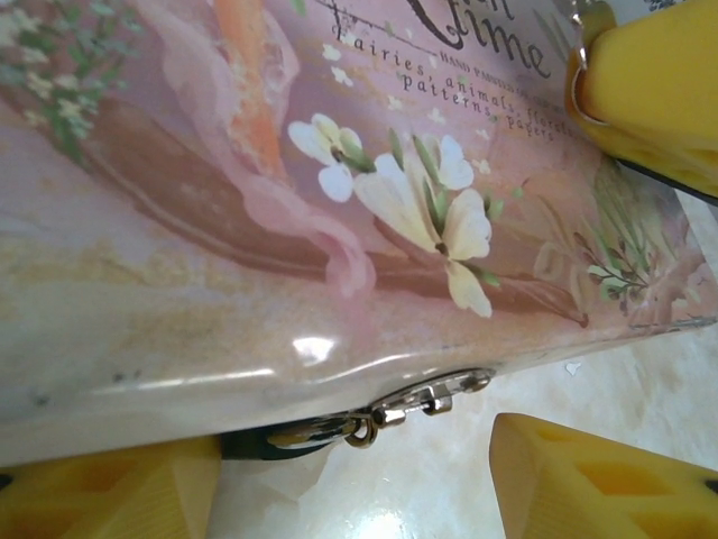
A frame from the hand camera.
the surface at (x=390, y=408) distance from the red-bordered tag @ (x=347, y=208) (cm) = Can't see any red-bordered tag.
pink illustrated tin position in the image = (x=224, y=215)
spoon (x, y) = Can't see any spoon.
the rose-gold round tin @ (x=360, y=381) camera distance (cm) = No rose-gold round tin visible.
